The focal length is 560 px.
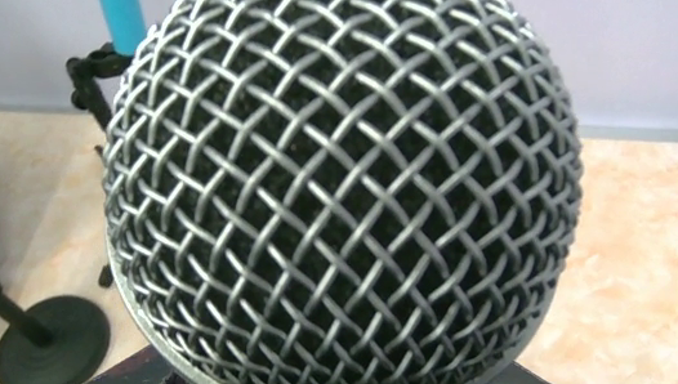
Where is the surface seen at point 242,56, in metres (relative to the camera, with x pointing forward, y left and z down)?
(0.064, 0.011, -0.015)

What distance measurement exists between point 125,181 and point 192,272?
0.014 metres

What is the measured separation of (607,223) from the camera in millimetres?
557

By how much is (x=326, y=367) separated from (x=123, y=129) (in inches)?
1.54

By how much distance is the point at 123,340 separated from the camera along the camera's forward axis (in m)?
0.536

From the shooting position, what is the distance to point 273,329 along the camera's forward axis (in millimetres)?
65

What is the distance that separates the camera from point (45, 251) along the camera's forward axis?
61.9 centimetres

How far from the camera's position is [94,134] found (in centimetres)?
74.0

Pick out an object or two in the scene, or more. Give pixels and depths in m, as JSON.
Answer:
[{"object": "round-base stand", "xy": [52, 344], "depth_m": 0.520}]

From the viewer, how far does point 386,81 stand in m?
0.061

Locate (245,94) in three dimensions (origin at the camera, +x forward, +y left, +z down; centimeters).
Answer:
(6.3, 1.0, -1.1)

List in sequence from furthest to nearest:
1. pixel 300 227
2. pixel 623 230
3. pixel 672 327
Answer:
pixel 623 230, pixel 672 327, pixel 300 227

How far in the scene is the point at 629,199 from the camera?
1.878 feet

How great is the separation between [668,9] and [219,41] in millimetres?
608

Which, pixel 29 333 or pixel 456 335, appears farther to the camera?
pixel 29 333

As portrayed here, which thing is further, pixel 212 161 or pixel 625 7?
pixel 625 7

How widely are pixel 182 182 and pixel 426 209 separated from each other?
0.028 metres

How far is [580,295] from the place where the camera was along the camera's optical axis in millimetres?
509
